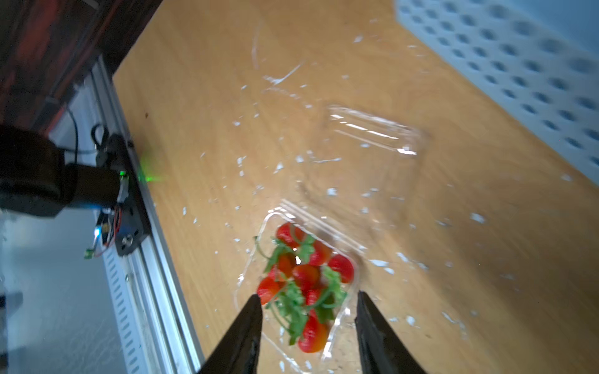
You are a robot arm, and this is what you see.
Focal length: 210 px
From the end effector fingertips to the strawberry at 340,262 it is 101 mm.
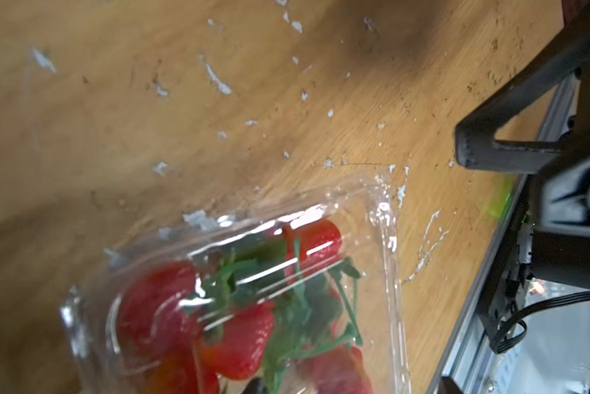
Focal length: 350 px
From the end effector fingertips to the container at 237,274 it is 50 mm.
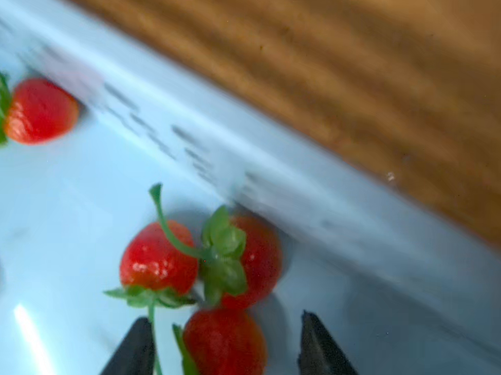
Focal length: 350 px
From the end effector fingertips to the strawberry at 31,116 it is 88 mm.
